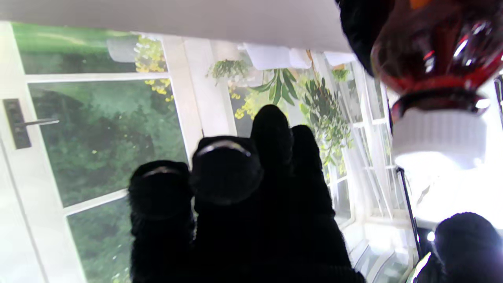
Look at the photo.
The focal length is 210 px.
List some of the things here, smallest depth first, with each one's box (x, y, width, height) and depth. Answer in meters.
- black door handle: [3, 99, 56, 50]; 0.307 m
- white glass door: [0, 22, 202, 261]; 0.353 m
- white plant pot: [106, 35, 32, 27]; 0.397 m
- white plant pot: [213, 40, 28, 21]; 0.528 m
- green potted plant: [207, 59, 43, 22]; 0.550 m
- white plant pot: [244, 43, 67, 27]; 0.613 m
- green potted plant: [251, 68, 47, 37]; 0.660 m
- green potted plant: [300, 78, 51, 96]; 0.796 m
- white plant pot: [324, 51, 33, 16]; 0.968 m
- green potted plant: [331, 68, 18, 14]; 1.009 m

